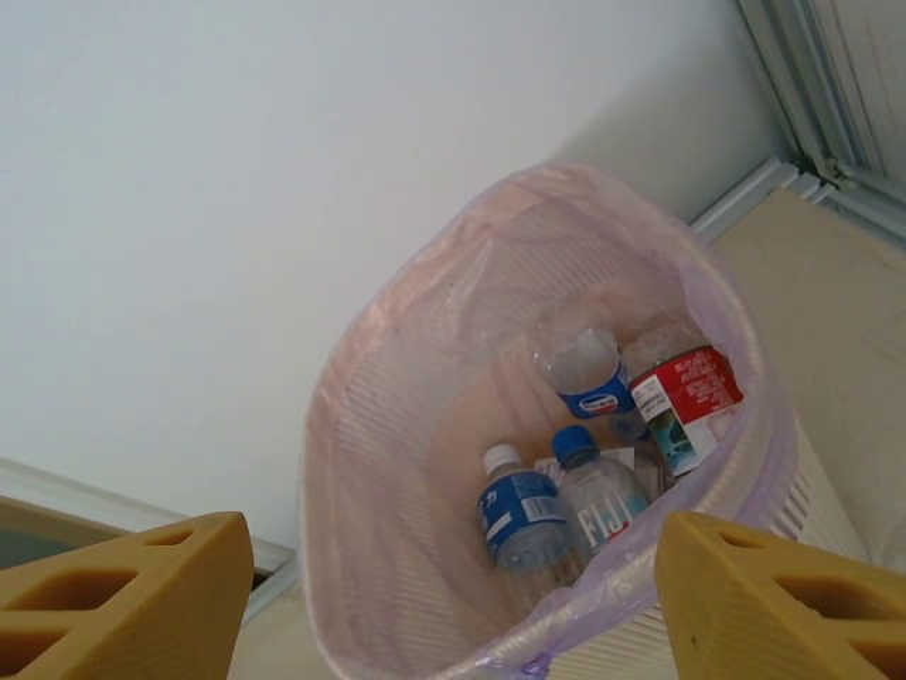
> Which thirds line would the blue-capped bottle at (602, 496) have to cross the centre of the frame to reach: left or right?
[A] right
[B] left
[B] left
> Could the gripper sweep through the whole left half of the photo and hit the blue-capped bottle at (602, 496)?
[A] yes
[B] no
[B] no
